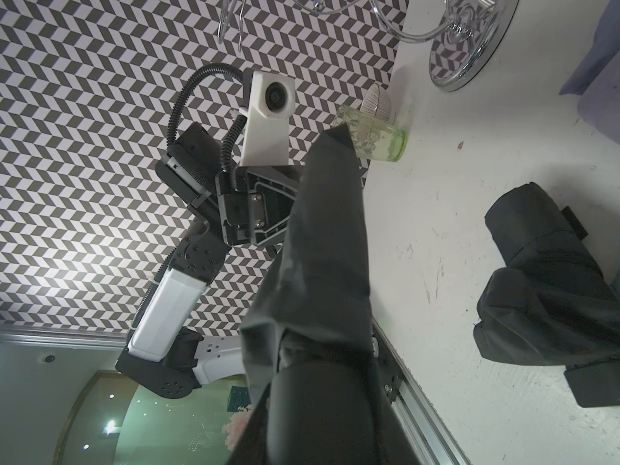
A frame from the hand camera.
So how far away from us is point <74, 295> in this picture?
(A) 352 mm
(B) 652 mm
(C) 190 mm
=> B
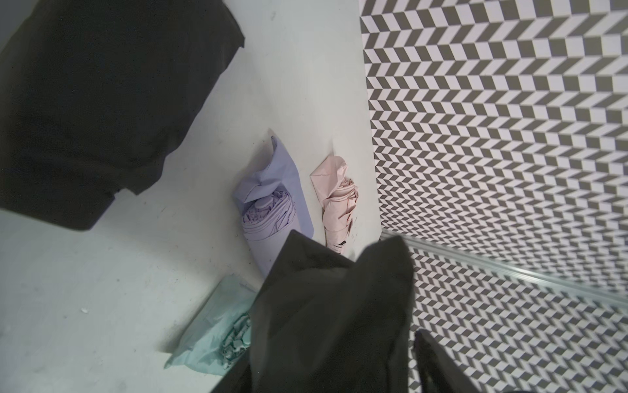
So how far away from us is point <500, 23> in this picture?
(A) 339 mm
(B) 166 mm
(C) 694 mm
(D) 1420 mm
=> A
